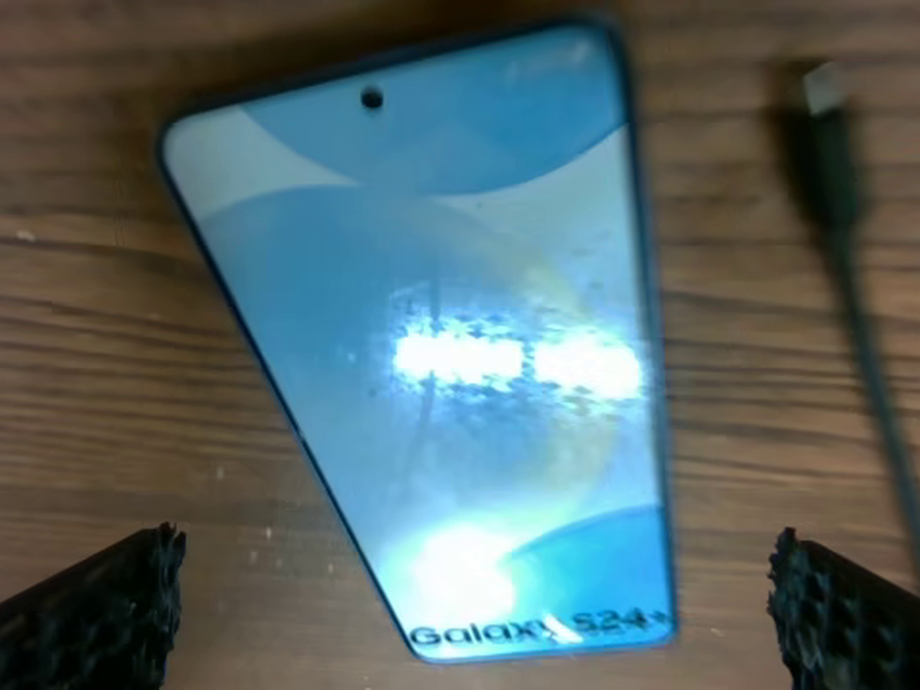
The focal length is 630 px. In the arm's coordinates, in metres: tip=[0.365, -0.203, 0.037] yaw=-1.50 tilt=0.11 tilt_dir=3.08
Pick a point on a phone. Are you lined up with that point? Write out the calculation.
Phone: at (411, 194)
Where the gripper would land: (481, 429)
Error right in the picture ≈ -0.012 m
Error up in the picture ≈ 0.047 m
Picture right, in the arm's axes = (cos(yaw), sin(yaw)) = (cos(-1.50), sin(-1.50)) = (0.071, -0.997)
Picture up, in the arm's axes = (-sin(yaw), cos(yaw)) = (0.997, 0.071)
Move = error right × picture right + error up × picture up = -0.012 × (0.071, -0.997) + 0.047 × (0.997, 0.071) = (0.046, 0.015) m
Goal = tip + move = (0.365, -0.203) + (0.046, 0.015) = (0.411, -0.188) m
Distance to move = √(0.046² + 0.015²) = 0.048 m
Lined up (within 0.02 m)? 0.048 ≥ 0.02, so no
